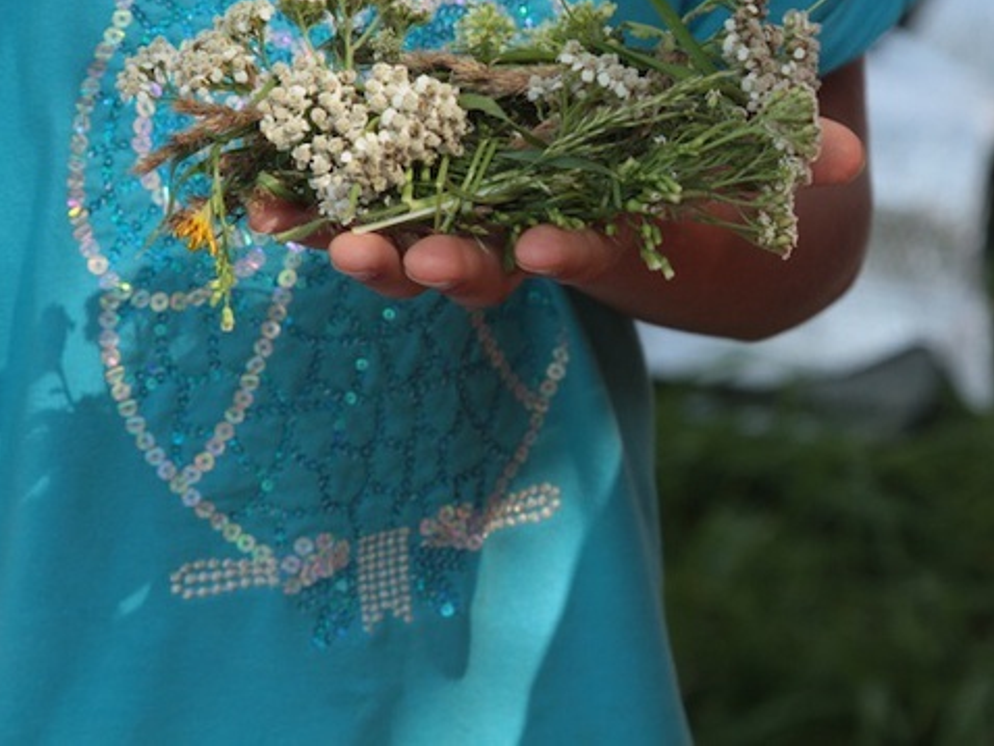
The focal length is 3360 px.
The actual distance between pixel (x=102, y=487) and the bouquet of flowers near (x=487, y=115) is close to 158 millimetres.
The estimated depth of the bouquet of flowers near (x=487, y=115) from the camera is 870 millimetres.
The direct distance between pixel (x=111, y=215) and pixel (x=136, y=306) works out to 26 millimetres.
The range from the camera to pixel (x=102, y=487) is 925 millimetres.
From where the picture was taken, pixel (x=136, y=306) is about 926 millimetres away.
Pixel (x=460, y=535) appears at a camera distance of 967 millimetres.
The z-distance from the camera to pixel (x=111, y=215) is 923 millimetres.
